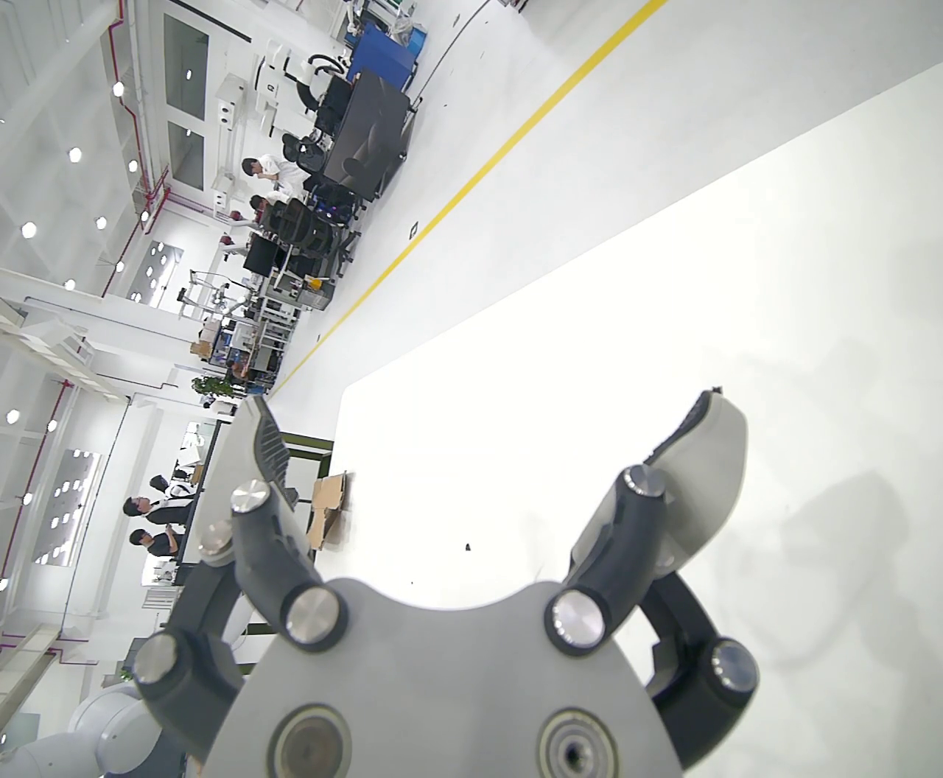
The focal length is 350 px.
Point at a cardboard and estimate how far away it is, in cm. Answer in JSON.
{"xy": [328, 490], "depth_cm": 72.7}
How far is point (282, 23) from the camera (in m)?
4.042
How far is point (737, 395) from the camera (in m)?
0.208
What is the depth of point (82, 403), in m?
4.955
